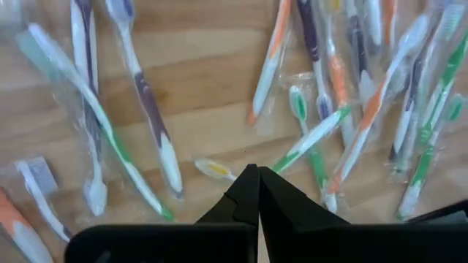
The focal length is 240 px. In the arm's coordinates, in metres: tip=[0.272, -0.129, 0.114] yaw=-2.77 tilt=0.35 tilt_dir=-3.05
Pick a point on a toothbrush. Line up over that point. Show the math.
Toothbrush: pixel (276, 42)
Going straight down, the gripper lands at: (206, 105)
Offset right in the picture ≈ 0.060 m
Offset up in the picture ≈ 0.049 m
Picture right, in the arm's axes = (cos(yaw), sin(yaw)) = (cos(-2.77), sin(-2.77)) = (-0.932, -0.363)
Picture up, in the arm's axes = (-sin(yaw), cos(yaw)) = (0.363, -0.932)
Move = offset right × picture right + offset up × picture up = 0.060 × (-0.932, -0.363) + 0.049 × (0.363, -0.932) = (-0.038, -0.067) m
Goal = tip + move = (0.272, -0.129) + (-0.038, -0.067) = (0.234, -0.196) m
Distance to move = √((-0.038)² + (-0.067)²) = 0.077 m
Already lined up (within 0.02 m)? 0.077 ≥ 0.02, so no
